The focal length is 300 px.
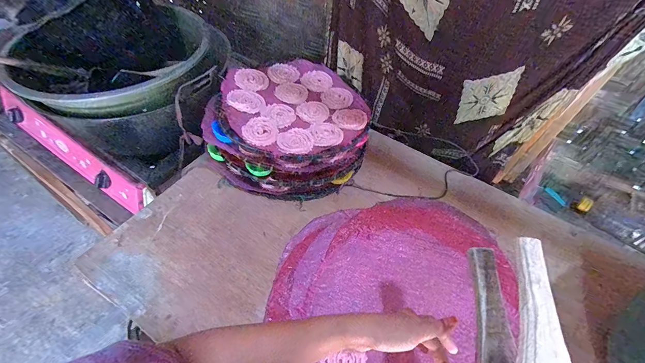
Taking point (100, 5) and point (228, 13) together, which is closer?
point (100, 5)

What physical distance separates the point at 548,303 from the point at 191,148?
28.82 inches

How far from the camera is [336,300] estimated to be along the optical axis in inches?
19.77

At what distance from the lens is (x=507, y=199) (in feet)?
2.204

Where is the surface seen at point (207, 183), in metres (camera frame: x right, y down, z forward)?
(-0.247, 0.004, 0.635)

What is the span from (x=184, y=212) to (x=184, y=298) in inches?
6.77

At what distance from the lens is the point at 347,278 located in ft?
1.723

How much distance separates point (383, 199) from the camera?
65.6 centimetres

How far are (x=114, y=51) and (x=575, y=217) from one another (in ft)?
4.221

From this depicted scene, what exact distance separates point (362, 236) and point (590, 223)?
2.074 feet

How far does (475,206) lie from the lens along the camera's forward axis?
2.160 ft

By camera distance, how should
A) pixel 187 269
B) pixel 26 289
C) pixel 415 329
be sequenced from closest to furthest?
1. pixel 415 329
2. pixel 187 269
3. pixel 26 289

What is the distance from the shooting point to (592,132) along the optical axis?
26.91 inches

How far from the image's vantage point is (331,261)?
0.541m

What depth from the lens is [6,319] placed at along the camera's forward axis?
4.135 feet

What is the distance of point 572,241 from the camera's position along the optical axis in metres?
0.620

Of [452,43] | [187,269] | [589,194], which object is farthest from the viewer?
[589,194]

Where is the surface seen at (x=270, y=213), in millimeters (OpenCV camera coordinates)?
(-107, 66, 608)

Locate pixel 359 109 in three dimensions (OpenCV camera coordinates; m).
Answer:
(0.084, -0.163, 0.672)

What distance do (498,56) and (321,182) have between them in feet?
1.364

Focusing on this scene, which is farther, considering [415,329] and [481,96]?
[481,96]

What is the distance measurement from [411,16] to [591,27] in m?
0.289

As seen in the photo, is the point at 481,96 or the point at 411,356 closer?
the point at 411,356
